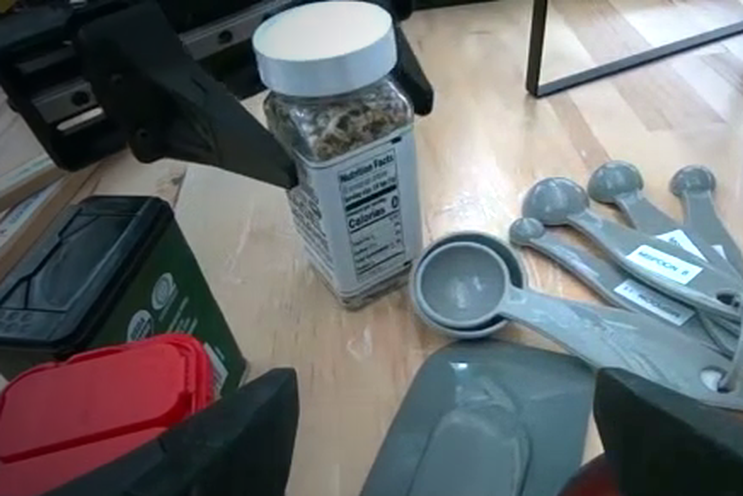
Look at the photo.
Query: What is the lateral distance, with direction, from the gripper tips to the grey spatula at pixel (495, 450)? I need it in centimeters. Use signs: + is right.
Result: +2.0
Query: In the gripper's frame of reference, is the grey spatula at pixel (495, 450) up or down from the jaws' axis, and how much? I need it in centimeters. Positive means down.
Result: +5.0
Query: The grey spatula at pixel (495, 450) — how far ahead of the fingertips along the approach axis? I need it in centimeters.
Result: 5.5
